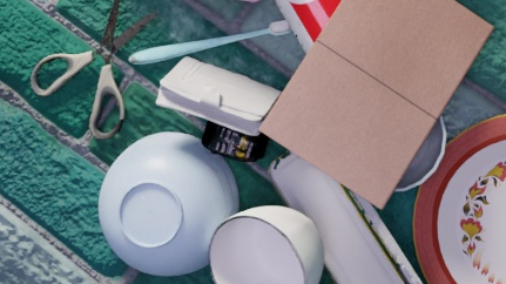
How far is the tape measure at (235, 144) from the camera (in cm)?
109.5
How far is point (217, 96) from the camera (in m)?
1.076
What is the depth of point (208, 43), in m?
1.121
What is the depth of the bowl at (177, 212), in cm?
110.1
